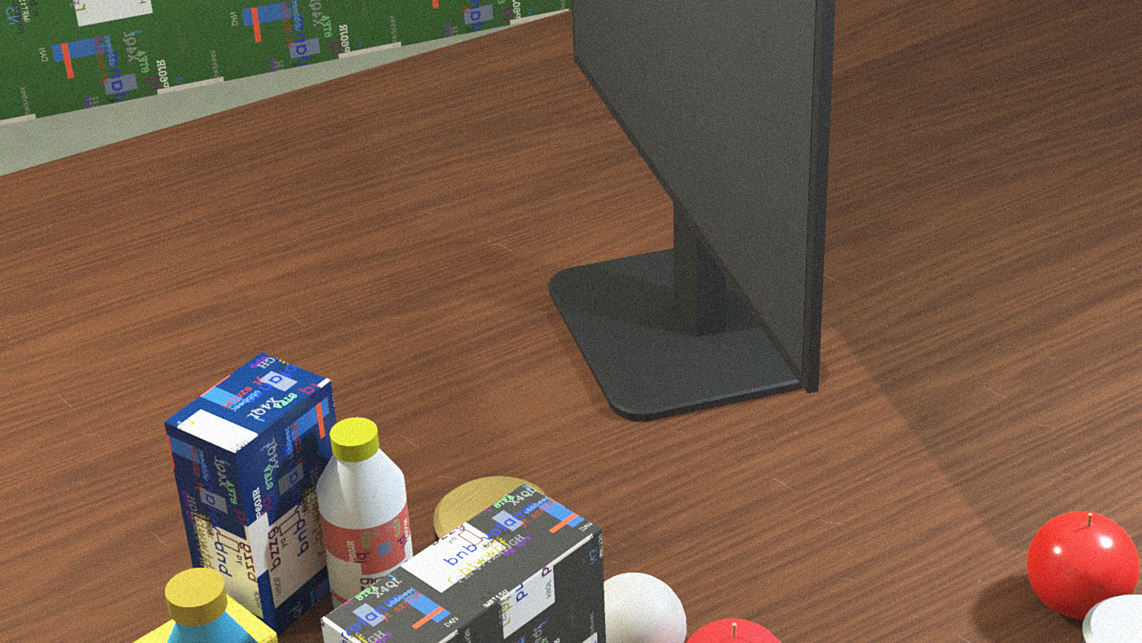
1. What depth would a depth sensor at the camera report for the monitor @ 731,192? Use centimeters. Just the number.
130
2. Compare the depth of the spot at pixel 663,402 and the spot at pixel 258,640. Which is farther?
spot at pixel 663,402
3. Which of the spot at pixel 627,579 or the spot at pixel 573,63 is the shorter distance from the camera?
spot at pixel 627,579
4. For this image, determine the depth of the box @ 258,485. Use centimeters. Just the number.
116
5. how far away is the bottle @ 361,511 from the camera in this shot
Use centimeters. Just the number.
118
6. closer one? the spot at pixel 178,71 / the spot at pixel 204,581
spot at pixel 204,581
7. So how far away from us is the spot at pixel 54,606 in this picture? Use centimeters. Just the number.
126
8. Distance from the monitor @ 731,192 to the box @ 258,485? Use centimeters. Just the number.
39
